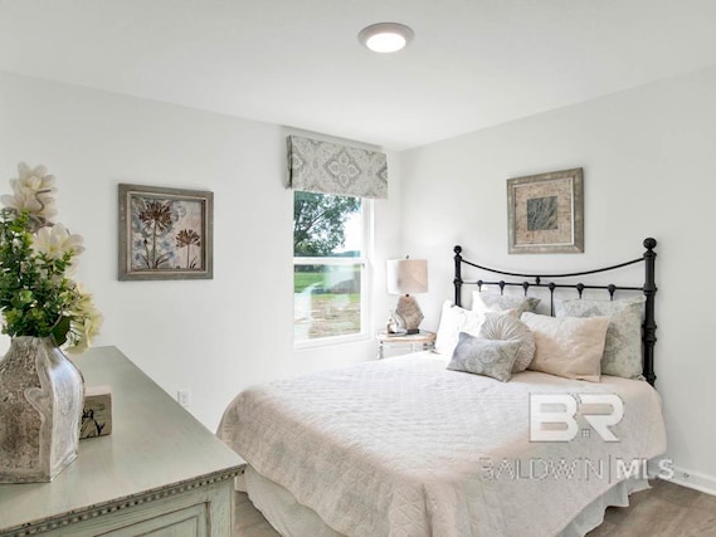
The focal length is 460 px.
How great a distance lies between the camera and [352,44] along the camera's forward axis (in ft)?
7.53

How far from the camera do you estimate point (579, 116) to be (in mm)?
3247

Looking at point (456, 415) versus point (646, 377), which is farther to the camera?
point (646, 377)

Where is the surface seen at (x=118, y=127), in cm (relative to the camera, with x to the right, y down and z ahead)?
(-155, -91, 295)

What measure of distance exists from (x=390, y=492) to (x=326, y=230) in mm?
2758

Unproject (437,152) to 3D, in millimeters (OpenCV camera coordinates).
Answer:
(716, -1050, 4214)

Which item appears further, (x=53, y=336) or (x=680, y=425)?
(x=680, y=425)

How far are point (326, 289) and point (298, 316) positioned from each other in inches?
14.5

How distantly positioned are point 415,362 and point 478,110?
6.09 feet

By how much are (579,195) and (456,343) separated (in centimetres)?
134

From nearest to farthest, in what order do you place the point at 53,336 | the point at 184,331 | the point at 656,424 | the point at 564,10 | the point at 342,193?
1. the point at 53,336
2. the point at 564,10
3. the point at 656,424
4. the point at 184,331
5. the point at 342,193

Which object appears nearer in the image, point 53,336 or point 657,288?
point 53,336

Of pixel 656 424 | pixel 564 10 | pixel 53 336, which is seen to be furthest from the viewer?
pixel 656 424

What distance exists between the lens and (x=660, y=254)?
2909 mm

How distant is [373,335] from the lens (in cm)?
438

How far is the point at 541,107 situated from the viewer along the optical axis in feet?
10.9

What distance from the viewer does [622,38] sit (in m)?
2.30

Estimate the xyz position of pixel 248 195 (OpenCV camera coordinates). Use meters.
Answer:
(-0.84, -0.56, 3.53)

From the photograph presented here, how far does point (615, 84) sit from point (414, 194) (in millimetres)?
1894

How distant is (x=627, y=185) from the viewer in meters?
3.04

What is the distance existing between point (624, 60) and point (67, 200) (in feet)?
10.9

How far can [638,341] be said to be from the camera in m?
2.87

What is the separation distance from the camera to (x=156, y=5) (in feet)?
6.34
